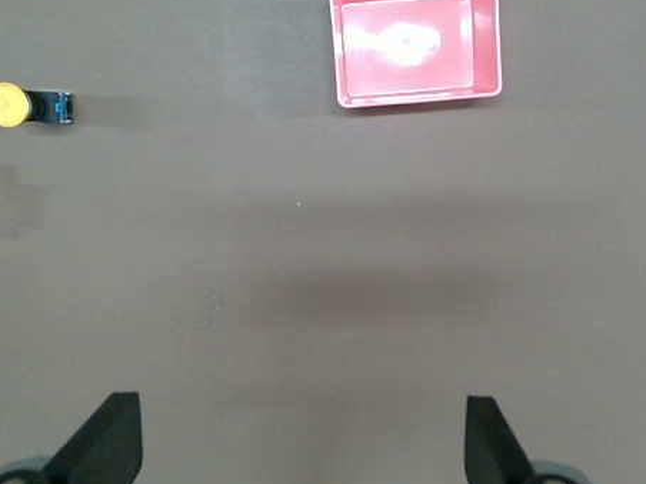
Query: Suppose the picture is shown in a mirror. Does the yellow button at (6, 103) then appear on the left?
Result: no
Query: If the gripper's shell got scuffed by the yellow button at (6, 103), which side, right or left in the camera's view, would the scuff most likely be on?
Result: left
